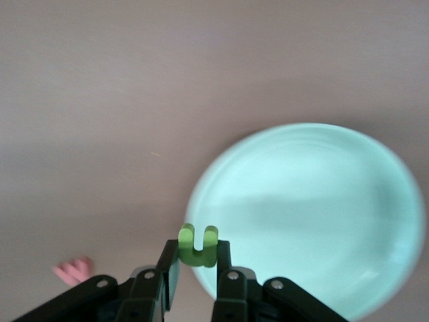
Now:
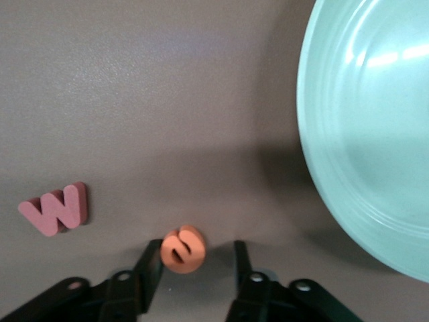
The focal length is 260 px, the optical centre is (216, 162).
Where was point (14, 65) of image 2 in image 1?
[49, 199]
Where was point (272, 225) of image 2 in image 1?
[192, 285]
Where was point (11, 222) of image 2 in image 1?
[50, 276]
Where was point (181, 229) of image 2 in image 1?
hidden
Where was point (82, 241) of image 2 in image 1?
hidden
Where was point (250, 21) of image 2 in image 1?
[175, 182]
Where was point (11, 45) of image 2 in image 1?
[47, 189]
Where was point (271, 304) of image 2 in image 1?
on the gripper
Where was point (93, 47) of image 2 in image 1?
[90, 192]
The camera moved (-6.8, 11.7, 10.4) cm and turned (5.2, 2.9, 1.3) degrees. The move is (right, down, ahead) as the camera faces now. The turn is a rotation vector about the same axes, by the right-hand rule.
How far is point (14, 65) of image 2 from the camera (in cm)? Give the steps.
Match in image 1: (49, 199)
Lens distortion: small
Corrected for the turn = (49, 199) rotated by (-5.2, -2.9, -1.3) degrees = (28, 229)
Shift in y = 229 - 65 = 164 px
Pixels from centre = 229 - 162 = 67 px
Depth = (focal length × move down - pixels from centre × move ahead) / shift = (260 × 11.7 - 67 × 10.4) / 164 = (3042 - 696.8) / 164 = 2345.2 / 164 = 14.3 cm
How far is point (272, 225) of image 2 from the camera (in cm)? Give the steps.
Match in image 1: (192, 285)
Lens distortion: small
Corrected for the turn = (192, 285) rotated by (-5.2, -2.9, -1.3) degrees = (180, 317)
Shift in x = 180 - 272 = -92 px
Pixels from centre = 180 - 216 = -36 px
Depth = (focal length × move right - pixels from centre × move ahead) / shift = (260 × (-6.8) - (-36) × 10.4) / (-92) = (-1768 - (-374.4)) / (-92) = -1393.6 / (-92) = 15.1 cm
